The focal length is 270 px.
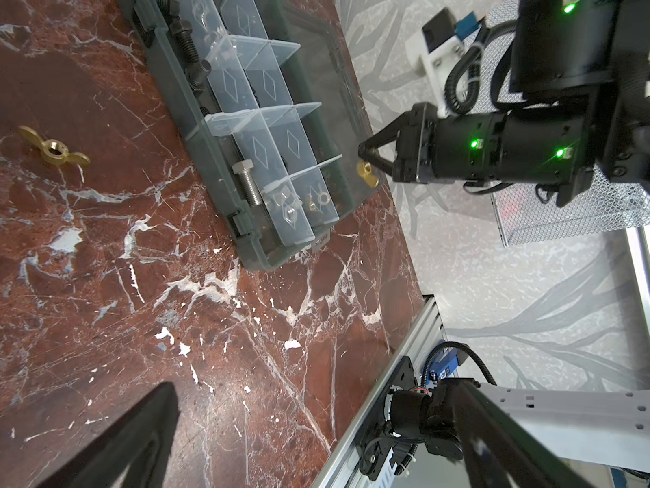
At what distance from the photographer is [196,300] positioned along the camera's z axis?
0.875 feet

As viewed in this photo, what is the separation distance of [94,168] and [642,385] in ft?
2.927

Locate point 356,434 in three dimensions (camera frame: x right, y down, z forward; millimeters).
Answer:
(45, 259, 401)

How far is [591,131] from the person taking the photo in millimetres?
197

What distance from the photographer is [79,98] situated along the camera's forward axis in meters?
0.222

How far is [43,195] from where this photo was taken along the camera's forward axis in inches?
7.71

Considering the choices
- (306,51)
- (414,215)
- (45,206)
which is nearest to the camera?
(45,206)

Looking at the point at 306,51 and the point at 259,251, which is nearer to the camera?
the point at 259,251

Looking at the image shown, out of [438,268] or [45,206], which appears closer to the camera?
[45,206]

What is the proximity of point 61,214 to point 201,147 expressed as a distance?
12.3cm

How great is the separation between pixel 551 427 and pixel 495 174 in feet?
0.881

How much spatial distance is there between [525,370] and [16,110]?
887 millimetres

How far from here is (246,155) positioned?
32.3cm

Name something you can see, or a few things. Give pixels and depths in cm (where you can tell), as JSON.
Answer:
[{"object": "silver screw", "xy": [248, 181], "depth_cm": 31.8}, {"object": "brass wing nut", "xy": [368, 173]}]

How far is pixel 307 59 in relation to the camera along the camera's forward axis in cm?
46.8

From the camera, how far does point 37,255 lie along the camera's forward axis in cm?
18.9

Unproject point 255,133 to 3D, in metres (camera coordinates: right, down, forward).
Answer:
(-0.077, -0.115, 0.303)

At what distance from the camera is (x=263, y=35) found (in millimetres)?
320
